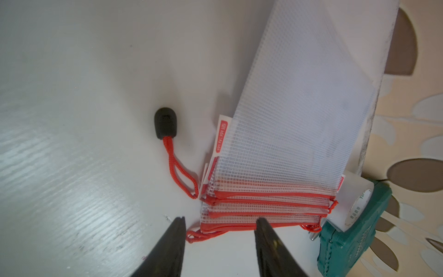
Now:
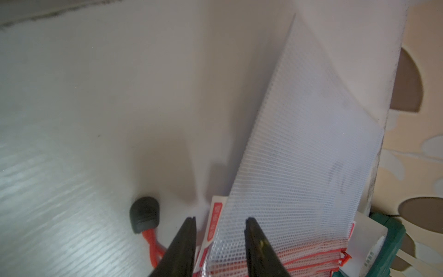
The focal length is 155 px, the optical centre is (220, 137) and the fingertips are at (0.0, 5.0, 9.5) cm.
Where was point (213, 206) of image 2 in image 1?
[220, 123]
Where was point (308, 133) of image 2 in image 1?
[303, 78]
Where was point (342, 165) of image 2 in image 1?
[334, 118]
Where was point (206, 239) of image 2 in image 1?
[215, 150]
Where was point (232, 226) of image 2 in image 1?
[235, 147]
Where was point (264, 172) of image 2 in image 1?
[262, 109]
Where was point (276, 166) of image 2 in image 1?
[273, 106]
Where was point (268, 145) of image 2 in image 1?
[266, 83]
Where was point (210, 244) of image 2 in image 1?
[218, 156]
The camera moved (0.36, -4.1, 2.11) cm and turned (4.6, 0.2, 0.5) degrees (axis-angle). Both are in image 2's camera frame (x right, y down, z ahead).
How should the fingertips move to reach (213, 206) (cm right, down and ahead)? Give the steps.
In image 1: (220, 123)
Lens distortion: small, but non-square pixels can throw off triangulation
Estimated depth: about 9.8 cm
Right of the camera: about -0.5 cm
Down from the camera: about 4.1 cm
Offset = (right, down, depth) - fingertips = (-0.5, 4.1, 9.8) - (0.0, 5.0, 9.5) = (-0.5, -0.9, 0.3) cm
Would the fingertips close on that exact spot? maybe
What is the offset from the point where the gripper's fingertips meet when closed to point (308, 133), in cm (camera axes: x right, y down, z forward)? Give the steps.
In image 1: (303, 78)
Lens distortion: small, but non-square pixels can throw off triangulation
Estimated depth: about 13.9 cm
Right of the camera = (x - centre x) * depth / focal length = (308 - 220) * 13.9 / 155 = 7.9 cm
Down from the camera = (y - centre y) * depth / focal length = (133 - 137) * 13.9 / 155 = -0.4 cm
Offset = (right, down, depth) - fingertips = (7.9, -0.4, 13.9) - (0.0, 5.0, 9.5) = (7.9, -5.4, 4.4) cm
Would the fingertips close on that exact spot? no
